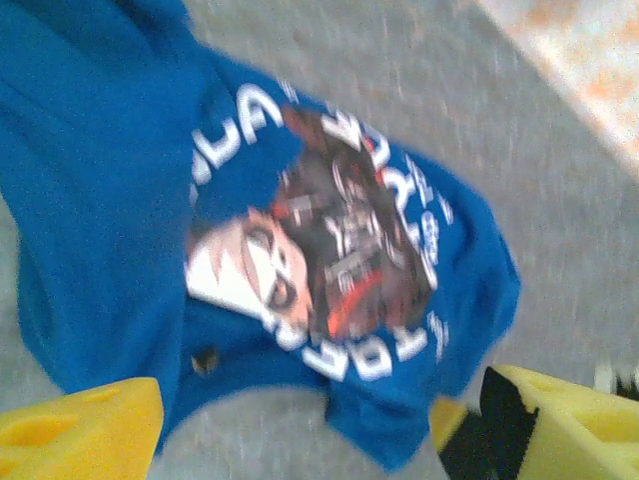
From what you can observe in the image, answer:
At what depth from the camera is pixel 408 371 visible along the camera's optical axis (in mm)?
282

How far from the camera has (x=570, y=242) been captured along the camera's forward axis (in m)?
0.50

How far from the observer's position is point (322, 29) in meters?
0.31

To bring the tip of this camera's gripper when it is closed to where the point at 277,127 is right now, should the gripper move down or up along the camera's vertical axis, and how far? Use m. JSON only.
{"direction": "up", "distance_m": 0.107}

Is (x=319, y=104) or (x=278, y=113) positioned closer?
(x=278, y=113)

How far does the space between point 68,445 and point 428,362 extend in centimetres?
27.1

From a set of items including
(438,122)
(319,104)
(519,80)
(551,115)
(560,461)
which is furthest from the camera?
(551,115)

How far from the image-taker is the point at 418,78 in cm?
36.2

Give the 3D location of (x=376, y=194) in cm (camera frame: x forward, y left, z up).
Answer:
(28.3, -4.5, 3.3)

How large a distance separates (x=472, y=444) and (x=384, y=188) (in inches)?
6.90

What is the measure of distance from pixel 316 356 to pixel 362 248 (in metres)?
0.08

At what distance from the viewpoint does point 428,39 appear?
0.37 meters

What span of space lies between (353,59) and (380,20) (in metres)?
0.05

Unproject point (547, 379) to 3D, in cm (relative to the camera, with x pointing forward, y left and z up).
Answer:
(8.1, -4.9, -2.9)

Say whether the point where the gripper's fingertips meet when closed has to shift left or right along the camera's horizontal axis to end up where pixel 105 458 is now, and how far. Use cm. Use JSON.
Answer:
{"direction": "left", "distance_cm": 4.0}

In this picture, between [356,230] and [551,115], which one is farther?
[551,115]

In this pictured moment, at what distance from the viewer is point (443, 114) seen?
380 millimetres

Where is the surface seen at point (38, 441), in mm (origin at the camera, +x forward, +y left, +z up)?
(72, 51, -37)

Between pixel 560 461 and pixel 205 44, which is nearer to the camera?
pixel 560 461

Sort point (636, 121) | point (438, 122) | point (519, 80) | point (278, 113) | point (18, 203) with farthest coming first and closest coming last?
point (636, 121) → point (519, 80) → point (438, 122) → point (278, 113) → point (18, 203)

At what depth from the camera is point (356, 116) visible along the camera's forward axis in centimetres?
32.6

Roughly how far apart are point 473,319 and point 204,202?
0.896 ft

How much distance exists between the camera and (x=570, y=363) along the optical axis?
505 millimetres

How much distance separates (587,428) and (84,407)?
0.09 meters

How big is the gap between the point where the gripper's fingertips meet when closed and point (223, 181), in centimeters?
17.1

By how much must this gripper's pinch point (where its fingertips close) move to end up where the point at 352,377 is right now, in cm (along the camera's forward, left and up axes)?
(16.6, -2.4, -5.5)

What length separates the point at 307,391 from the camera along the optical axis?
303 millimetres
